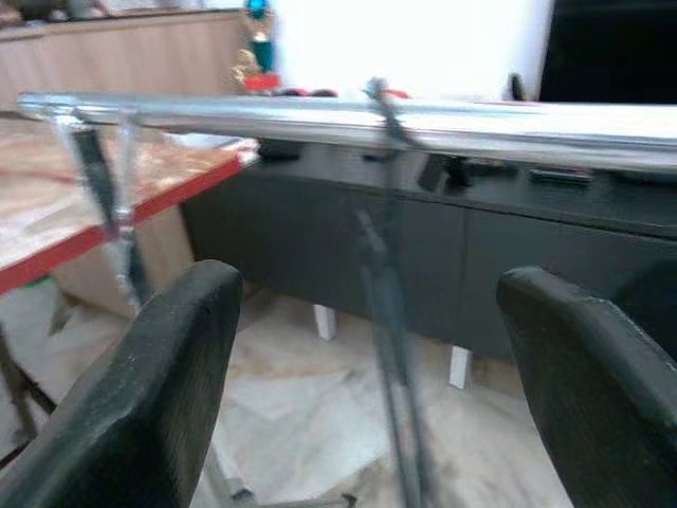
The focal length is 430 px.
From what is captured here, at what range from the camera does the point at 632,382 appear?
6.1cm

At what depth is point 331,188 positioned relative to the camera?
0.84 meters

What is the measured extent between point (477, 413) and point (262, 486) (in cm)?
48.7

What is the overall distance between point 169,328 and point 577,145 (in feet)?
0.47

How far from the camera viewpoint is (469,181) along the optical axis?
77.7cm

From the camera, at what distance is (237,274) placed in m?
0.10

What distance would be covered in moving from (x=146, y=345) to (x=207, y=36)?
1229mm

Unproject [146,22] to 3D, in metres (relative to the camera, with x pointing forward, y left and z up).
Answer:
(0.965, 0.452, 0.528)

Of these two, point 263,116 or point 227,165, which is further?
point 227,165

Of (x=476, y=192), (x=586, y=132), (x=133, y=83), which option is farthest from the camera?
(x=133, y=83)

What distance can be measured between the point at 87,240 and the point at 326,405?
0.73 m

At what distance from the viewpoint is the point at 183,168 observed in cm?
53.8

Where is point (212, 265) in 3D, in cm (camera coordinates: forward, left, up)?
(9.6, 3.0, -0.2)

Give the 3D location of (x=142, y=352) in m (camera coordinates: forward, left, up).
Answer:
(0.063, 0.030, -0.014)

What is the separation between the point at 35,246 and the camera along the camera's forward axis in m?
0.39

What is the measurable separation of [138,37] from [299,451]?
38.74 inches

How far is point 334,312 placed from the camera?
1281mm

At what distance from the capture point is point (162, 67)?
1013 mm

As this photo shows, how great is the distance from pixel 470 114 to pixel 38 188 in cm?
53.8

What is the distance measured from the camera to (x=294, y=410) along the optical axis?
1.00 metres

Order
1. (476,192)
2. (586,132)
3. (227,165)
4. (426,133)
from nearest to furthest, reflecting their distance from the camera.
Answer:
1. (586,132)
2. (426,133)
3. (227,165)
4. (476,192)

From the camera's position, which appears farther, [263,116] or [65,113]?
[65,113]

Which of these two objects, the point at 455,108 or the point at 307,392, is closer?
the point at 455,108
